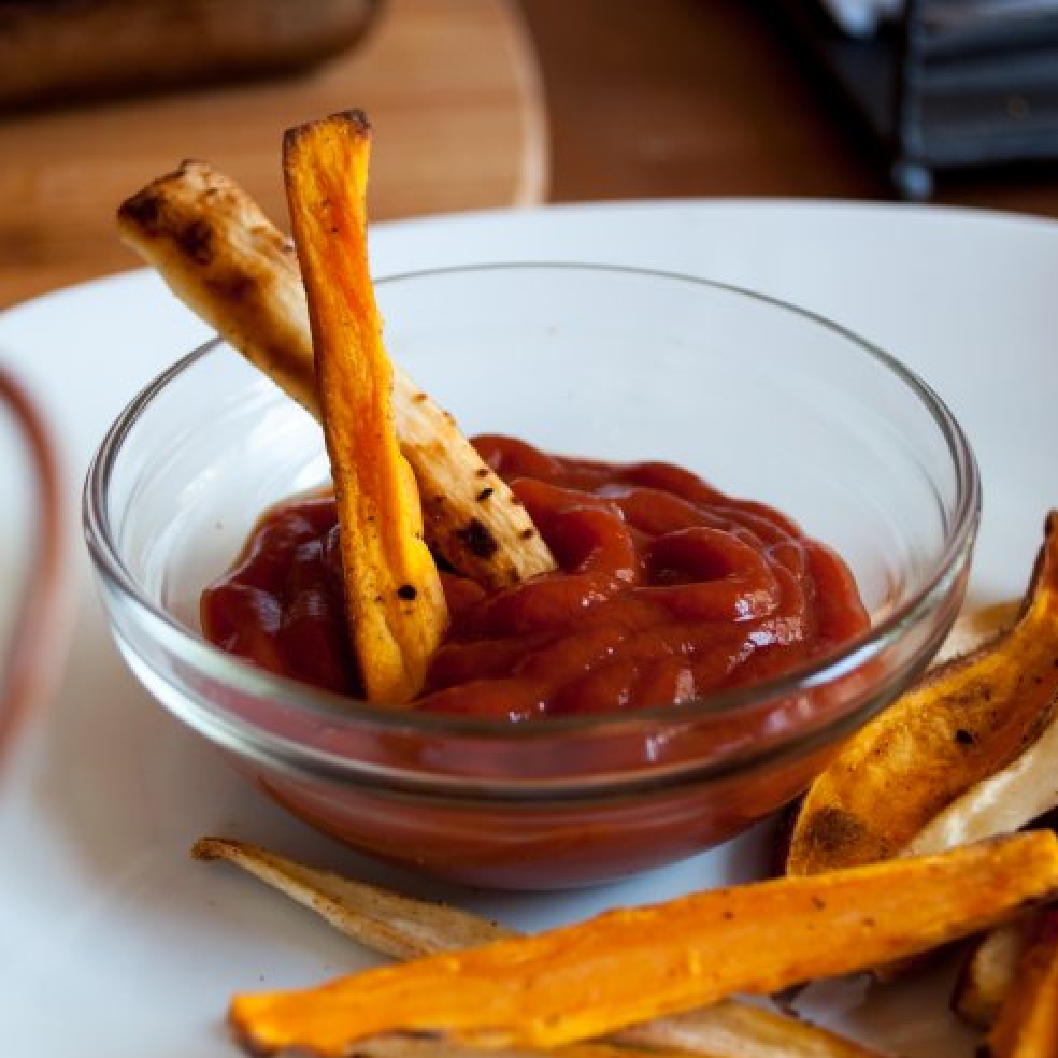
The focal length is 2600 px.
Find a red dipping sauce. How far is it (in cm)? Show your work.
Pixel: (583, 618)
Edges: (203, 611), (854, 585)
Span in the image = √((854 − 203)² + (611 − 585)²) = 652 px
True span ≈ 7.0 cm
Distance from the camera = focal length × true span ÷ span in the image = 2600 × 7.0 ÷ 652 = 27.9 cm
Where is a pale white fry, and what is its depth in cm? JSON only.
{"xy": [465, 927], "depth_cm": 25.5}
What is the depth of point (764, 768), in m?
0.26
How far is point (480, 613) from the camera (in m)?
0.27
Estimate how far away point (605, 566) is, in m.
0.28
